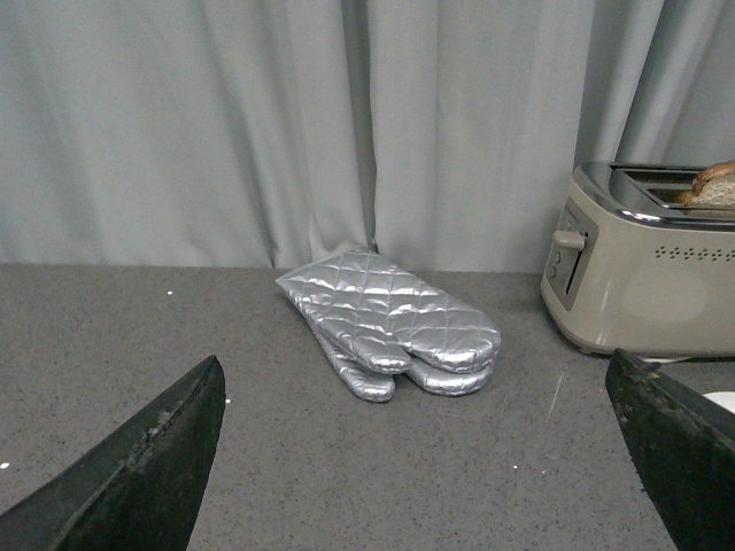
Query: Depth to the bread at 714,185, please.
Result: 46.0cm.
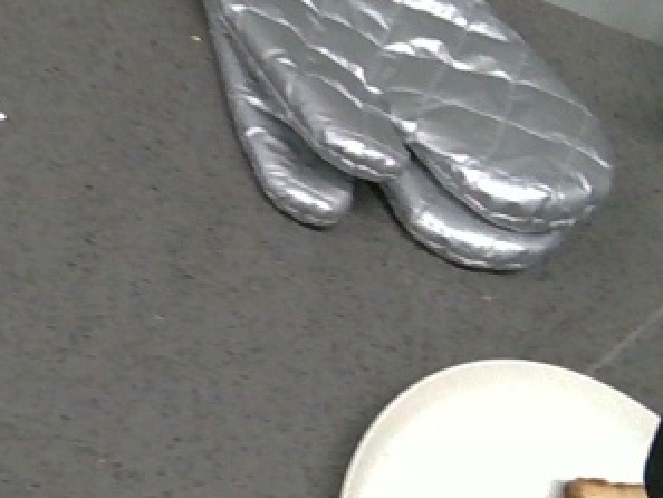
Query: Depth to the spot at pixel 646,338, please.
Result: 45.9cm.
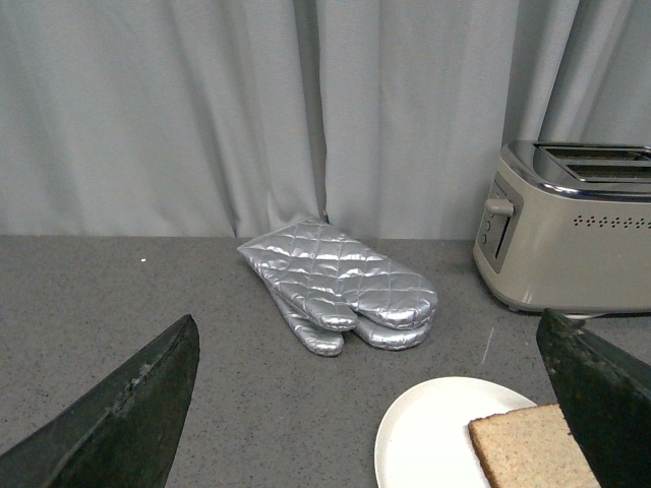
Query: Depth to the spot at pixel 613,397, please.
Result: 7.5cm.
